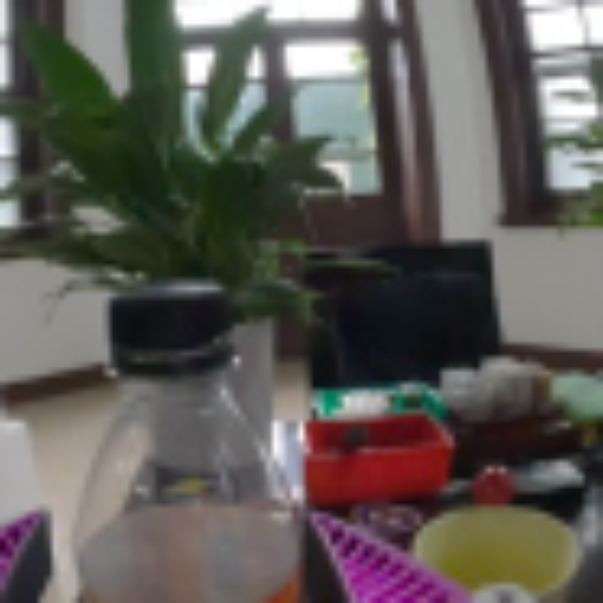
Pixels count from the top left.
Is the point at [508, 9] more remote from the camera than the bottle located at [197, 560]? (yes/no)
Yes
How far away from the viewer does the point at [269, 42] sit?
Measured from the camera, the point at [269, 42] is 3.58 m away.
The point at [515, 320]: more than 8 m from the lens or not? (yes/no)
No
i need the depth for the point at [424, 139]
The depth of the point at [424, 139] is 3.30 m.
Which is further into the scene, the point at [171, 418] or the point at [599, 333]?
Of the pair the point at [171, 418] and the point at [599, 333], the one farther out is the point at [599, 333].
